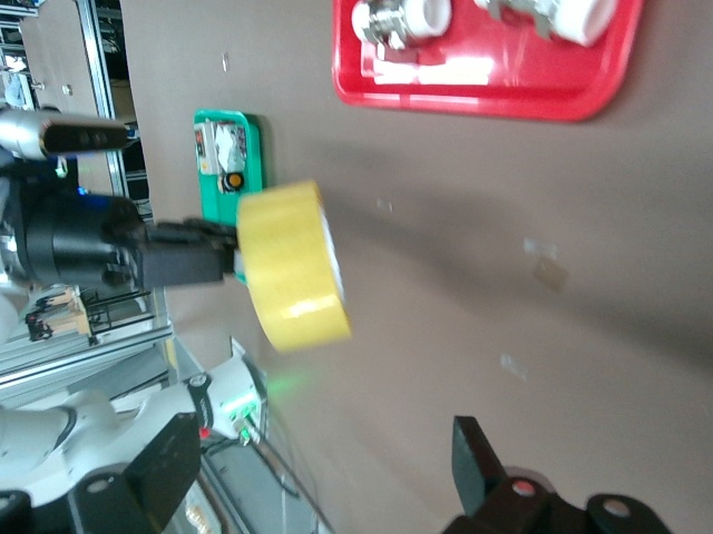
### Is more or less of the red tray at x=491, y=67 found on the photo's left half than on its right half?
less

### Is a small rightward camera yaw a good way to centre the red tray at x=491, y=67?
yes

